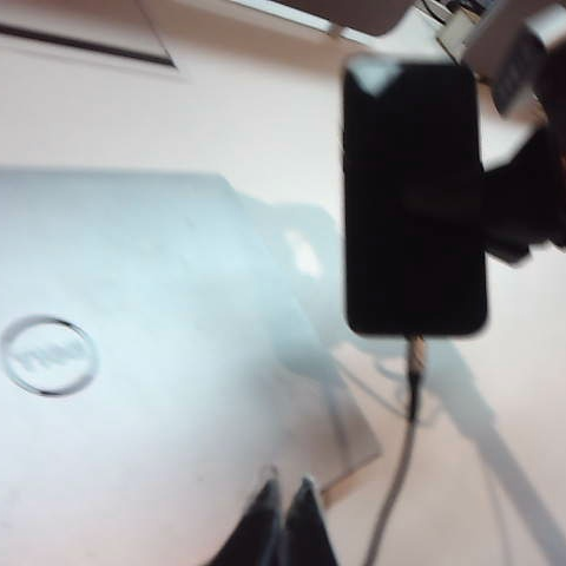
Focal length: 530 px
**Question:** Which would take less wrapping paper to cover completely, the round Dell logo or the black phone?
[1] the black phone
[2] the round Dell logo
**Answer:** [2]

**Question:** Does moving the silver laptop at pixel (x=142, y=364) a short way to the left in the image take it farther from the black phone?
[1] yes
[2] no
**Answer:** [1]

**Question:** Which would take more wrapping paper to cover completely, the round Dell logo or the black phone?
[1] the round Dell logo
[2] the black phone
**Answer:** [2]

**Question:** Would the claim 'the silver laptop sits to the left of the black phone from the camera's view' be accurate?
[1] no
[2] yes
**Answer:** [2]

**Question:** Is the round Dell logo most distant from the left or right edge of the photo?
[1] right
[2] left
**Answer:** [1]

